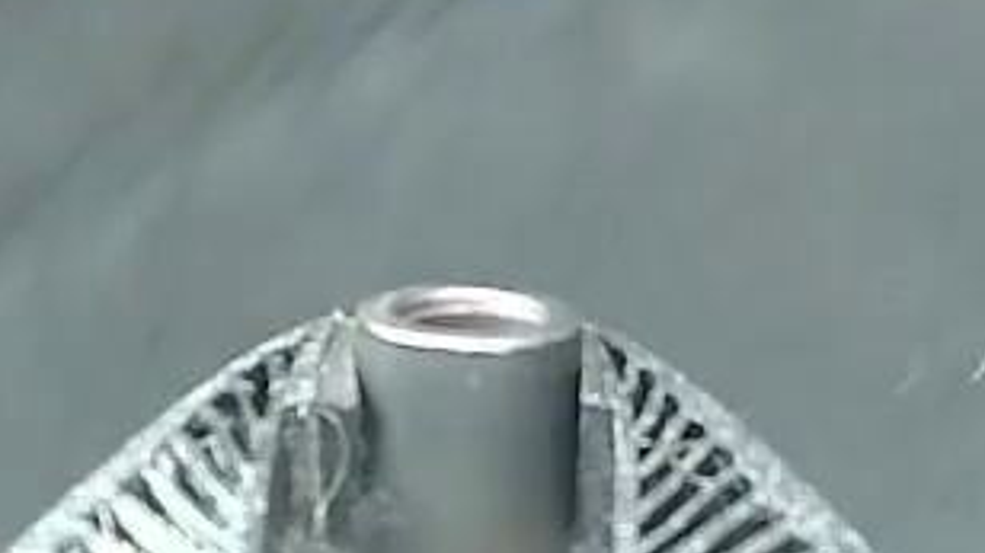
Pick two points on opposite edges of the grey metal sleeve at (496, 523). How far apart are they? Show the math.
Real size ≈ 1.8 cm
Edges: (369, 522), (577, 525)
Size in the image = √((577 - 369)² + (525 - 522)²) = 208 px
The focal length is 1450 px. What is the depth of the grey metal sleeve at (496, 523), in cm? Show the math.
Depth = focal length · real size / size in the image = 1450 · 1.8 / 208 = 12.5 cm
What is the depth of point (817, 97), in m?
0.256
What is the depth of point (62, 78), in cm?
29.3
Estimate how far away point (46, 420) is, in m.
0.273
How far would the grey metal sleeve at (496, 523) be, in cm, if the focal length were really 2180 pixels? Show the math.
Depth = focal length · real size / size in the image = 2180 · 1.8 / 208 = 18.9 cm
